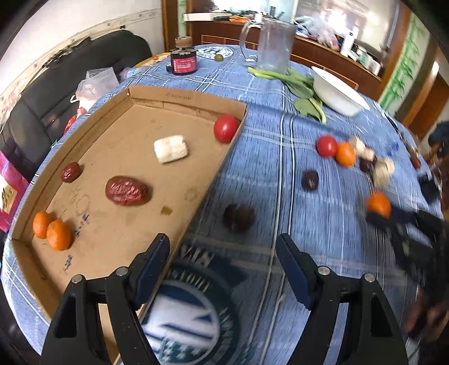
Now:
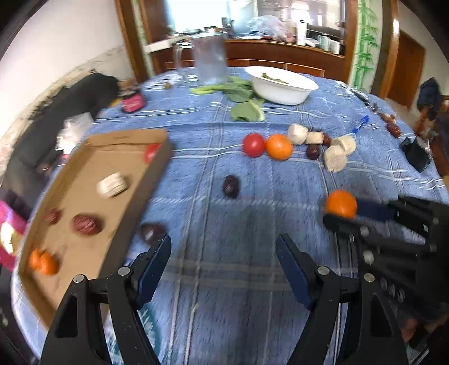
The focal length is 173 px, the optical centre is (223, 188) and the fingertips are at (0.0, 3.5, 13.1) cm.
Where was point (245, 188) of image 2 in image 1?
[321, 185]
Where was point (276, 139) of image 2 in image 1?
[346, 147]
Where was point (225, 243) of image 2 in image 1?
[309, 235]
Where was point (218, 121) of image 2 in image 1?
[289, 111]
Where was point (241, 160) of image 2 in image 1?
[315, 157]
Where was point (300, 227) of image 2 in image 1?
[359, 229]
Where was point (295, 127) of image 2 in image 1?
[357, 140]
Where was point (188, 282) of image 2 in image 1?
[277, 272]
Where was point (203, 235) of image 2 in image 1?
[290, 225]
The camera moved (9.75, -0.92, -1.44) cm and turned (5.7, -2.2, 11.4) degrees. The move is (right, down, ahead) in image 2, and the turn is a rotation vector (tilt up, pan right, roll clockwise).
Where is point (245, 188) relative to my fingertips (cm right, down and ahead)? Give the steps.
Match in image 1: (321, 185)
Lens distortion: too large to triangulate
Depth ≈ 19.2 cm
Right of the camera = (x − centre x) × depth / focal length = (245 − 223) × 19.2 / 173 = 2.4 cm
Down from the camera = (y − centre y) × depth / focal length = (188 − 188) × 19.2 / 173 = 0.0 cm
Offset = (right, down, depth) − fingertips = (2.4, 0.0, 19.2) − (0.0, 3.5, 13.1) = (2.4, -3.5, 6.1) cm
Between the fingers? no
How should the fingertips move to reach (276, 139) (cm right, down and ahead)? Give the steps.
Match in image 1: (346, 147)
Lens distortion: too large to triangulate
Depth ≈ 20.1 cm
Right of the camera ≈ 6.6 cm
Down from the camera ≈ -6.2 cm
Offset = (right, down, depth) − fingertips = (6.6, -6.2, 20.1) − (0.0, 3.5, 13.1) = (6.6, -9.7, 7.0) cm
Between the fingers? no
